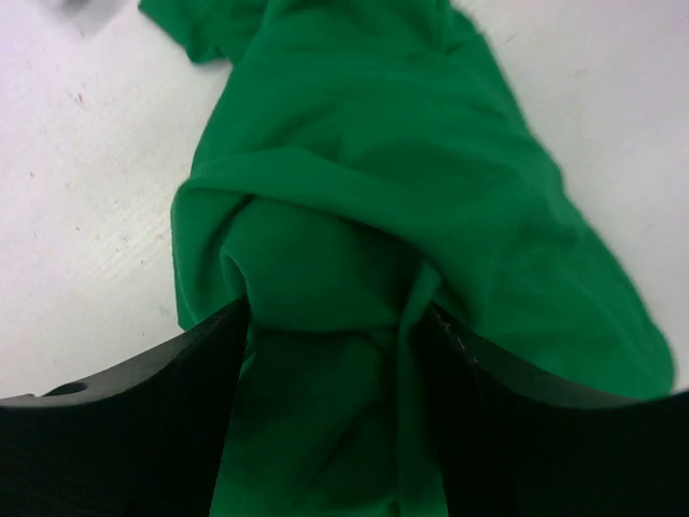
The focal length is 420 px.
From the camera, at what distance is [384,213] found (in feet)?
0.41

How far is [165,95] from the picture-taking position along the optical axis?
18.9 centimetres

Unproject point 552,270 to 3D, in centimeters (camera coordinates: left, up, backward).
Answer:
(-6.8, -0.3, -14.2)

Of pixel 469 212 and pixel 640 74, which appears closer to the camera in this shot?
pixel 469 212

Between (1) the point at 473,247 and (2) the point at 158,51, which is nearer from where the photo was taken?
(1) the point at 473,247

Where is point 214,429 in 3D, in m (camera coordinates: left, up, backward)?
(0.036, -0.044, -0.109)

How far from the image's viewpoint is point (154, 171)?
0.20 m

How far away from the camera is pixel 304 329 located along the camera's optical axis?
131 mm

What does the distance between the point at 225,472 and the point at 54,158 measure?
0.17 metres

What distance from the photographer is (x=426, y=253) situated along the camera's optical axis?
5.00 inches

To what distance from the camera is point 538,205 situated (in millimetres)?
135

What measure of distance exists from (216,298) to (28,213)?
12.3cm

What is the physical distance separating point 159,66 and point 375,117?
0.373ft

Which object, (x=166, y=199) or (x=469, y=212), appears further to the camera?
(x=166, y=199)

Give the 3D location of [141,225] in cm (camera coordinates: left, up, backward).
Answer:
(10.2, 1.8, -20.2)

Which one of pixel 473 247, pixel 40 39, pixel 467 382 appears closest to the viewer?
pixel 467 382

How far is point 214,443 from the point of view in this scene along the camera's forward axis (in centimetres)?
10.9

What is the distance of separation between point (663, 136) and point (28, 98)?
11.58 inches

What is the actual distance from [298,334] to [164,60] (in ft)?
0.47

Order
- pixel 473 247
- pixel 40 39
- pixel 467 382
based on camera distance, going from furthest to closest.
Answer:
pixel 40 39
pixel 473 247
pixel 467 382

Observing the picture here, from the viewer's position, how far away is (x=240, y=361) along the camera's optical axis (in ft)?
0.44

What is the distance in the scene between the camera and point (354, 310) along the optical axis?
0.13m
